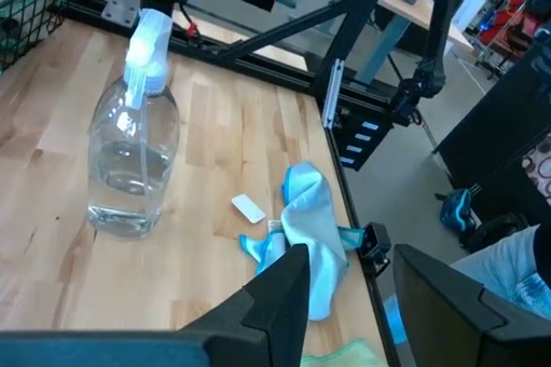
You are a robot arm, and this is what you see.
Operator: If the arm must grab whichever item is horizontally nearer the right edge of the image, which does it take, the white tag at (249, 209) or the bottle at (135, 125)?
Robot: The white tag.
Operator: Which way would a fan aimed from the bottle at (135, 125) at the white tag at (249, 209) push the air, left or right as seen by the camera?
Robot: Right.
